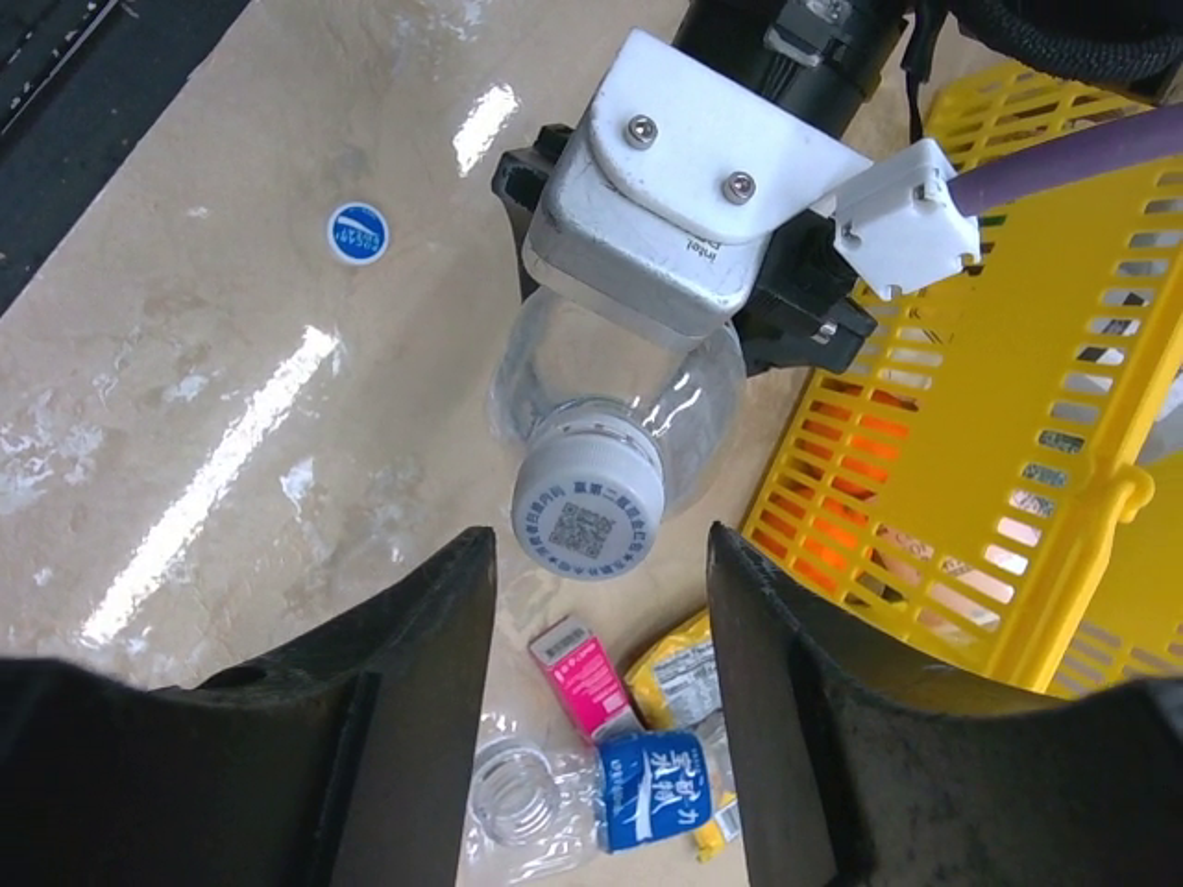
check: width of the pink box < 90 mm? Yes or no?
Yes
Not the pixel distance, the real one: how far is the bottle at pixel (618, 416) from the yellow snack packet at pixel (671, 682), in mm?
Roughly 390 mm
